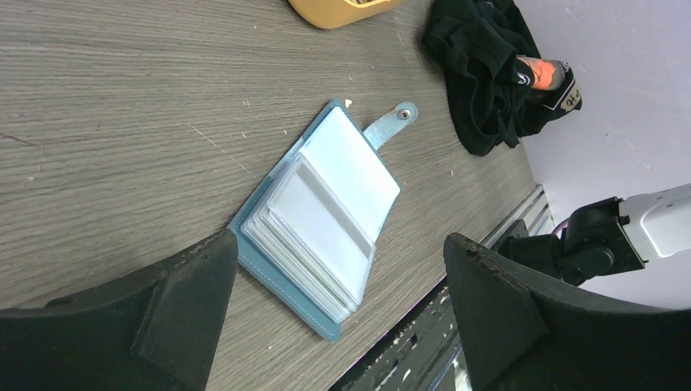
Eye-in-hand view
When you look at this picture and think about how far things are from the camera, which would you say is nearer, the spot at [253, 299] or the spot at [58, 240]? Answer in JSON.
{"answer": "spot at [58, 240]"}

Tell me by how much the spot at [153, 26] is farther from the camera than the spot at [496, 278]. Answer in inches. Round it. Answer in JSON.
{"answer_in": 4}

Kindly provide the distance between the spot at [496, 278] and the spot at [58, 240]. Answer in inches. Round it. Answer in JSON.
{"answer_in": 7}

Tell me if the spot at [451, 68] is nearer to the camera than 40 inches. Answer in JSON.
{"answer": true}

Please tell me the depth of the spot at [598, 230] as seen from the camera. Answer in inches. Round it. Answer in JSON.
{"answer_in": 15}

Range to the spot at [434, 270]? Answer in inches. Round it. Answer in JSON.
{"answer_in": 14}

